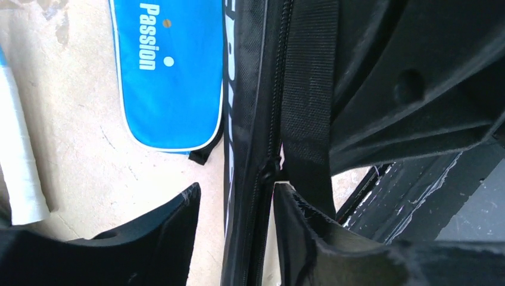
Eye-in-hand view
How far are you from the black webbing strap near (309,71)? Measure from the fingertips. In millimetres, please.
80 millimetres, roughly.
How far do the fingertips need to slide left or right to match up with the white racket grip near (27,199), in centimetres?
I'd say 23.0 centimetres to the left.
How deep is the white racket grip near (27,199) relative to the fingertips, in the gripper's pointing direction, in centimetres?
About 5.4 centimetres along the axis.
